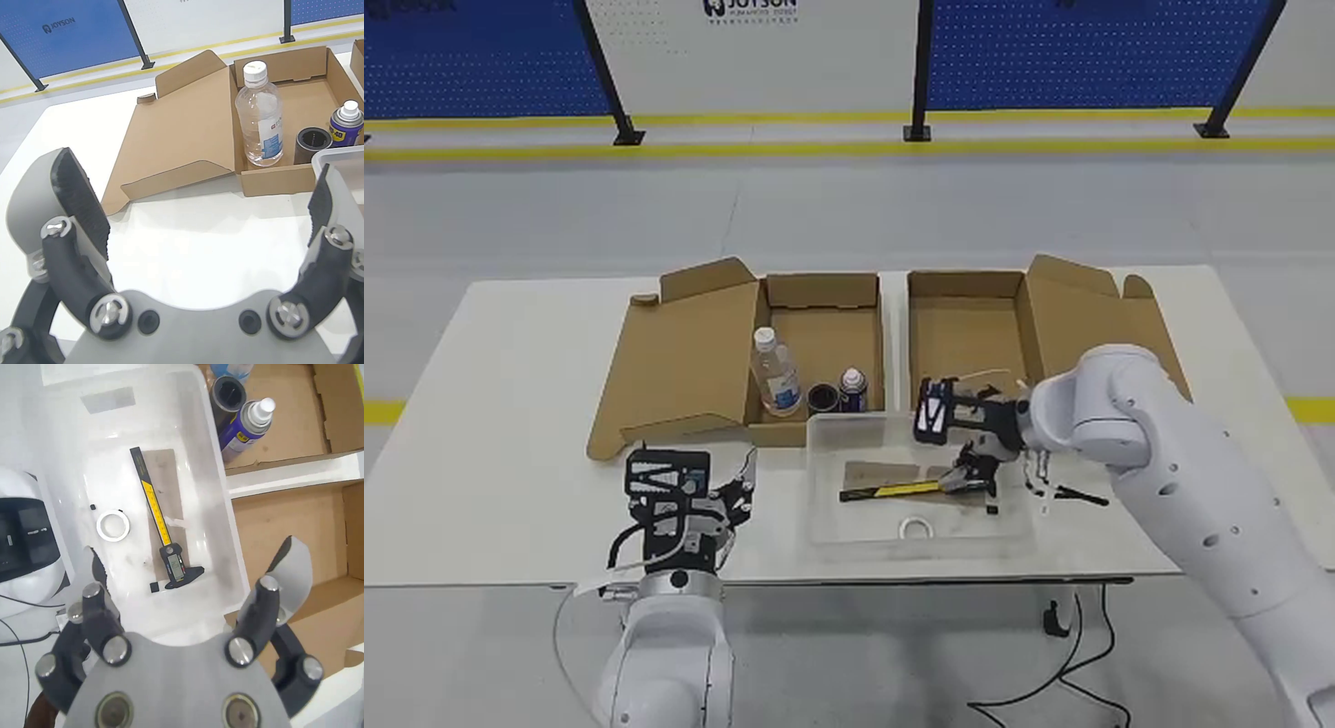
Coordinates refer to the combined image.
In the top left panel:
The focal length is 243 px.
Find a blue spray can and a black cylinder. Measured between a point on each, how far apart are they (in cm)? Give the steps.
Blue spray can: pixel (347, 124), depth ≈ 33.1 cm
Black cylinder: pixel (309, 145), depth ≈ 37.3 cm
Offset across the image ≈ 4.4 cm
Depth offset = 37.3 - 33.1 = 4.2 cm
Straight-line distance = √(offset across the image² + depth offset²) = √(4.4² + 4.2²) = 6.1 cm
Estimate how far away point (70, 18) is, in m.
2.402
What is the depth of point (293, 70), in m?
0.543
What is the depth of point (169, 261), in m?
0.360
